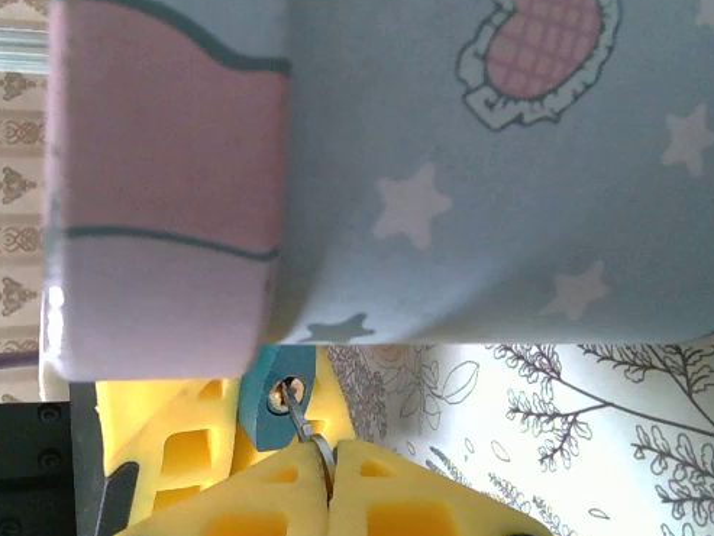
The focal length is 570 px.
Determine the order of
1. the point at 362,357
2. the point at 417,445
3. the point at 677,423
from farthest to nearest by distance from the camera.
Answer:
the point at 362,357 → the point at 417,445 → the point at 677,423

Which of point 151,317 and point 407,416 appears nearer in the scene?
point 151,317

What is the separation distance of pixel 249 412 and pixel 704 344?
0.256ft

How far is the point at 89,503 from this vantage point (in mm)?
115

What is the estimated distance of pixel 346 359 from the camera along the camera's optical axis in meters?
0.227

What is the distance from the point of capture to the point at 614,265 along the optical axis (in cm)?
6.5

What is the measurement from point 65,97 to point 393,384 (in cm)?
15.5

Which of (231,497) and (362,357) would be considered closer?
(231,497)

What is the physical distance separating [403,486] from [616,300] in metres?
0.036

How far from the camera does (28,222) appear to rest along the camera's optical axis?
0.687 metres

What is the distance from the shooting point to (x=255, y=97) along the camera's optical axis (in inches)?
1.90

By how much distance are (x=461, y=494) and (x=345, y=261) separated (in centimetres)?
3.6

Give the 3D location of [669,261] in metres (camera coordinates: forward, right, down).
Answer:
(0.067, 0.036, -0.001)

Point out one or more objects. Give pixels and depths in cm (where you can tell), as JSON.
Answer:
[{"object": "key", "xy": [309, 435]}, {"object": "padlock", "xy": [284, 393], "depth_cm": 11.0}]

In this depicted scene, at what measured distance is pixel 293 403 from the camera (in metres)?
0.111

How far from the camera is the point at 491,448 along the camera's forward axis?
137 millimetres

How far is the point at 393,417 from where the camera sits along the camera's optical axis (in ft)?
0.616

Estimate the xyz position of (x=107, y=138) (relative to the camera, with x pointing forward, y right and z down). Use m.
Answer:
(0.046, -0.021, -0.011)
